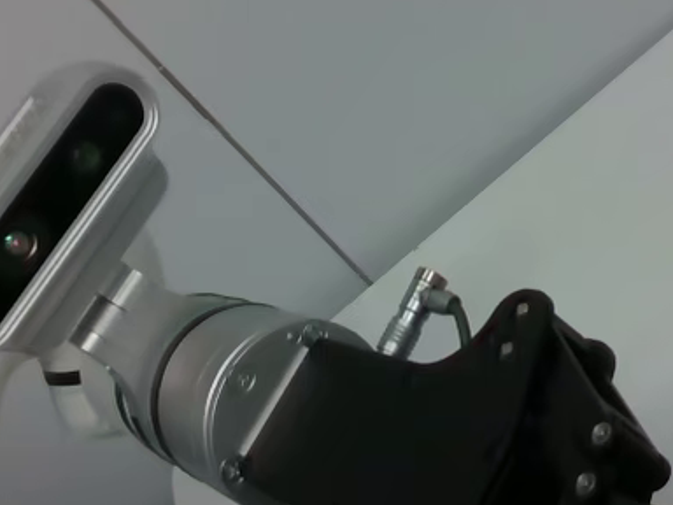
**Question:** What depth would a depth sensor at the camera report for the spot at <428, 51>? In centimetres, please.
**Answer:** about 72.3 centimetres

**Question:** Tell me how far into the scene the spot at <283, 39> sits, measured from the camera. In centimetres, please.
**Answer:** about 69.8 centimetres

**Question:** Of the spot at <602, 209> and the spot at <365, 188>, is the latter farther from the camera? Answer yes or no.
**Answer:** yes

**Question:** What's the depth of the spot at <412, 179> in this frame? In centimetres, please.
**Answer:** about 76.4 centimetres

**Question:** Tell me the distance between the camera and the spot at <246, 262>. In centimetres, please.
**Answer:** about 76.4 centimetres

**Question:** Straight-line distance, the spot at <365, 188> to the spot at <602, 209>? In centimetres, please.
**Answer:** about 18.5 centimetres

